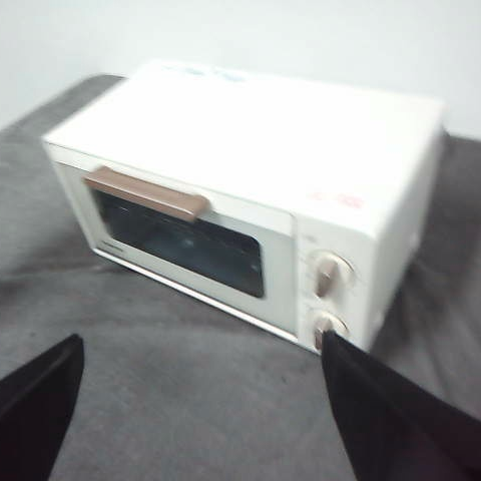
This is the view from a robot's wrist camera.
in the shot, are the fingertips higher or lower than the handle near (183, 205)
lower
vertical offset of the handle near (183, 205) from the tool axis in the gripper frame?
1.7 in down
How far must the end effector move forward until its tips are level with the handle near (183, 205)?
around 10.8 in
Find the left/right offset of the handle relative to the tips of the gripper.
0.6 in left
